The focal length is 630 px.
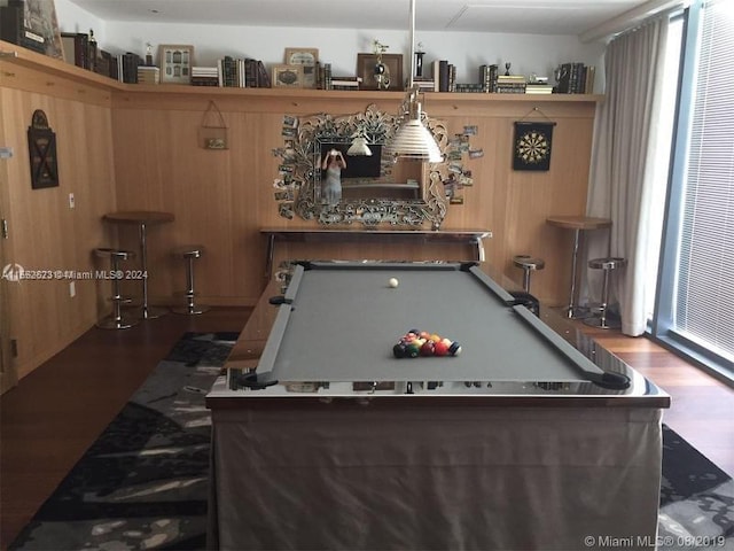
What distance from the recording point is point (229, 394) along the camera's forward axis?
1908 mm

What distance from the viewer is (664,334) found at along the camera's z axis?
5230 millimetres

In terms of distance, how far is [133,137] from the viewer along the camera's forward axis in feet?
19.3

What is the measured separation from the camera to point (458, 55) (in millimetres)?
5941

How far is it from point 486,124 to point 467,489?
457 centimetres

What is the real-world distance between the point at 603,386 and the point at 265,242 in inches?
175

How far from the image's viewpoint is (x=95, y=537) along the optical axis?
247 centimetres

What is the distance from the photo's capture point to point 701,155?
15.8 ft

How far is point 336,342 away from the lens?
8.00 feet

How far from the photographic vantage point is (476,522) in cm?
204

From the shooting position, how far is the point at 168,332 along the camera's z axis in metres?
5.26

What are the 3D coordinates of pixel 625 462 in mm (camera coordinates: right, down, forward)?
(837, 603, 2027)

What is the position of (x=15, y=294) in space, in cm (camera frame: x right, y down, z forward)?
(-231, 12, 412)

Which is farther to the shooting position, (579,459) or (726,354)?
(726,354)

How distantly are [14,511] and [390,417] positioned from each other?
178cm

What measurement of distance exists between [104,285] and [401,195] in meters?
2.87

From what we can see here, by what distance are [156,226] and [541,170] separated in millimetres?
3759

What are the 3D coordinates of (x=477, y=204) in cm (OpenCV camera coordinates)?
(108, -69, 614)

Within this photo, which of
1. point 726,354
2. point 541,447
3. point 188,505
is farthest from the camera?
point 726,354

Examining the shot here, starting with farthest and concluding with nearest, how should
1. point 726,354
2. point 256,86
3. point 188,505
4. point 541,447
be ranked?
1. point 256,86
2. point 726,354
3. point 188,505
4. point 541,447

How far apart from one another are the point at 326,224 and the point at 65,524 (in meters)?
3.87

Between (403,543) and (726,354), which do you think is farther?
(726,354)

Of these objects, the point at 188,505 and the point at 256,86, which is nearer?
the point at 188,505
